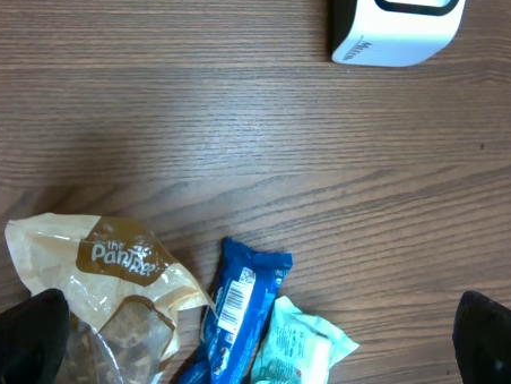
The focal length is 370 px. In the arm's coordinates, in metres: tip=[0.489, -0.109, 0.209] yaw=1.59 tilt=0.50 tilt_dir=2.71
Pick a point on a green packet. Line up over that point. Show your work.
Green packet: pixel (306, 344)
Where the gripper would land: (195, 218)
Error right in the image ≈ 0.084 m
Error up in the image ≈ -0.096 m
Image right, in the arm's axes = (cos(yaw), sin(yaw)) = (cos(1.59), sin(1.59)) = (-0.019, 1.000)
Image up, in the arm's axes = (-sin(yaw), cos(yaw)) = (-1.000, -0.019)
Move = error right × image right + error up × image up = 0.084 × (-0.019, 1.000) + (-0.096) × (-1.000, -0.019) = (0.094, 0.086) m
Goal = tip + move = (0.489, -0.109) + (0.094, 0.086) = (0.583, -0.023) m
Distance to move = √(0.094² + 0.086²) = 0.127 m
Lined up before moving (within 0.02 m)? 0.127 ≥ 0.02, so no
